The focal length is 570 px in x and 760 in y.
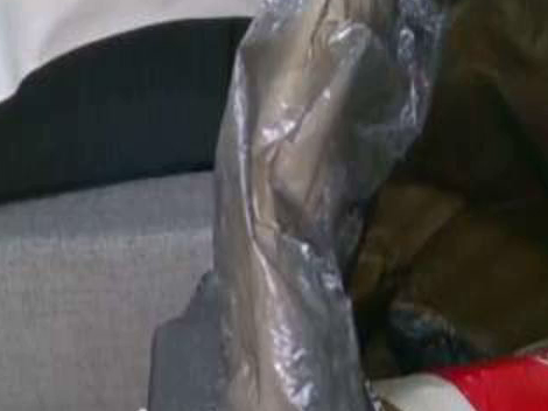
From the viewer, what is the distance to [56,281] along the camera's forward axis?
0.390 m

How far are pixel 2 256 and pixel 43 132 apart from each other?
71 mm

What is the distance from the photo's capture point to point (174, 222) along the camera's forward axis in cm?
40.5

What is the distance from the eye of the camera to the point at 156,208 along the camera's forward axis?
40.8 centimetres

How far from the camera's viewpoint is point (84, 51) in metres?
0.355

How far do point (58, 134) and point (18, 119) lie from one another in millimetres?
28

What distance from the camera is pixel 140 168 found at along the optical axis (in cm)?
41.1

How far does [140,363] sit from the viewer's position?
17.23 inches

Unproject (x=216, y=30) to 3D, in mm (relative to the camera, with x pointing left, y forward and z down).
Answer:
(39, 380, -85)

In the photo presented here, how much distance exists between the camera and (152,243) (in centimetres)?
39.9

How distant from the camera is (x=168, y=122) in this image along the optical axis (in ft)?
1.317

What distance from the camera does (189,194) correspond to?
16.51 inches

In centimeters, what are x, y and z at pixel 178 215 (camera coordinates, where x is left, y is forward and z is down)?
(6.9, 40.9, 0.6)

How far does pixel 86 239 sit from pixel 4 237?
5.7 centimetres

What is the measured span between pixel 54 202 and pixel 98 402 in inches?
5.30

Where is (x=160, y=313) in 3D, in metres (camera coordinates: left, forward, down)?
(0.087, 0.422, 0.061)

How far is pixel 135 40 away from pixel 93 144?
2.51 inches
